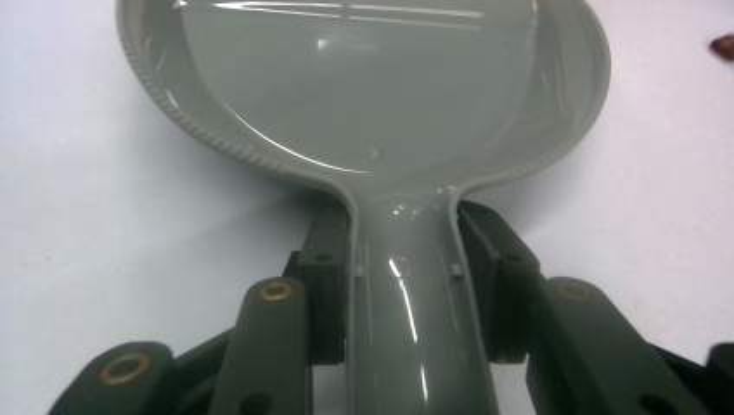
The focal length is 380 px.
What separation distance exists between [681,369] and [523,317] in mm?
25

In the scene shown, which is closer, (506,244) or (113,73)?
(506,244)

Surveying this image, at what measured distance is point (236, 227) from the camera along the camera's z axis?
0.132 meters

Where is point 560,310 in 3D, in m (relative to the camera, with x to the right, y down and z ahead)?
(0.032, 0.017, 0.063)

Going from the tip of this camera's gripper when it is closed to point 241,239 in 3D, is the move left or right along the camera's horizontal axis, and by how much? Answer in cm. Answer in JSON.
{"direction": "left", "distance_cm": 5.3}

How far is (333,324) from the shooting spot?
0.236 feet

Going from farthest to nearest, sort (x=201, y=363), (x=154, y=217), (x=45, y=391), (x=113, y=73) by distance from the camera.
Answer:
1. (x=113, y=73)
2. (x=154, y=217)
3. (x=45, y=391)
4. (x=201, y=363)

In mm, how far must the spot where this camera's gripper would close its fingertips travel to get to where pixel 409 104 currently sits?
60

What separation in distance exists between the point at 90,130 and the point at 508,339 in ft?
0.527

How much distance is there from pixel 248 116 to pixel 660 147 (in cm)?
17.6

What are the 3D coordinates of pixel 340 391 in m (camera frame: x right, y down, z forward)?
(-0.007, 0.046, 0.094)

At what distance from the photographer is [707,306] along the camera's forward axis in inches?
5.36

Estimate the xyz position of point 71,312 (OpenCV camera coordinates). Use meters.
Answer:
(-0.092, 0.032, 0.116)

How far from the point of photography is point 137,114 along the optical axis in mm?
148

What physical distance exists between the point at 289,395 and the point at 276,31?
15.1cm

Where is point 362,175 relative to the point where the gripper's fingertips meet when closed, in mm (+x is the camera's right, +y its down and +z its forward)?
(-11, -18, 10)

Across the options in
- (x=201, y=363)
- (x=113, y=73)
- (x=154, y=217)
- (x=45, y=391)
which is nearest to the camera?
(x=201, y=363)

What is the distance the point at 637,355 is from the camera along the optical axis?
2.08 inches

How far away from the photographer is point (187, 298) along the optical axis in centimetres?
12.0

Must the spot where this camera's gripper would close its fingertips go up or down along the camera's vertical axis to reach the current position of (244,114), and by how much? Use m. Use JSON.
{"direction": "up", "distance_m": 0.040}

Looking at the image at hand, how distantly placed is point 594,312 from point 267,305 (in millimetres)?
55

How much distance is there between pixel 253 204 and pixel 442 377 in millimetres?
93

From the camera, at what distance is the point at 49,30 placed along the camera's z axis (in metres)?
0.161

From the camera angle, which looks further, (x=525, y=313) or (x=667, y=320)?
(x=667, y=320)

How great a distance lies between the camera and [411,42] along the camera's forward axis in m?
0.166

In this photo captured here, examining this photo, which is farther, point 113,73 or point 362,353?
point 113,73

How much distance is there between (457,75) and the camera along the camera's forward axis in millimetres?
162
